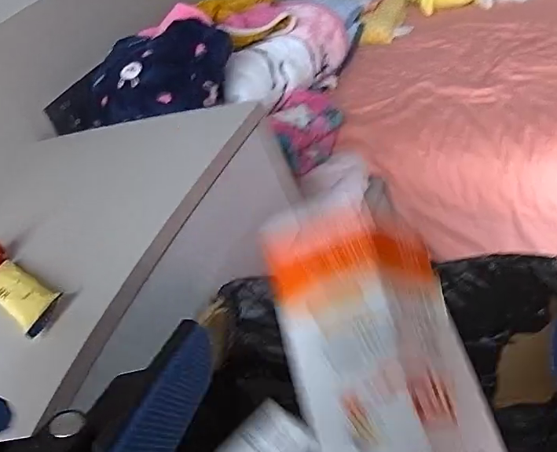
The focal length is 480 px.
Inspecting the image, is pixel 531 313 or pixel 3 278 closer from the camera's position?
pixel 531 313

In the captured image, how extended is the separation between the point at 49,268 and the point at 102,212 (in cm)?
8.1

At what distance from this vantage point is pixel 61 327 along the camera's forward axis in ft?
1.157

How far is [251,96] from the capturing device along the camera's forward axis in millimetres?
857

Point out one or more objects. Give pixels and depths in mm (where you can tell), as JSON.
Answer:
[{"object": "bin", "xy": [507, 295], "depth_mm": 347}, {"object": "orange band", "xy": [349, 258]}]

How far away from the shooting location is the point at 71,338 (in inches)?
13.33

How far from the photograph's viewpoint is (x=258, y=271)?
527 millimetres

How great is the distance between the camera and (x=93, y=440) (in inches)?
3.10

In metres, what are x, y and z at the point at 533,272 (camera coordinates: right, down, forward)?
(0.184, 0.037, 0.317)

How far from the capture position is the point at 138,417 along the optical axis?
8.5 cm

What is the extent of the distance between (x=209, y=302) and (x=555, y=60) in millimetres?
927

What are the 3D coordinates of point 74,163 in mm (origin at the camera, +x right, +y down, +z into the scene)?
(-279, -78, 609)

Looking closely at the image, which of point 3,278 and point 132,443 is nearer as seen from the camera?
point 132,443

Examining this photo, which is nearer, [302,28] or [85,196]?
[85,196]

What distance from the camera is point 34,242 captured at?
479mm

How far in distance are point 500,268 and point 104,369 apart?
309 millimetres

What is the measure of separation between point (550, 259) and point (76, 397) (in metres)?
0.360

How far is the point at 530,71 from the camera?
35.75 inches
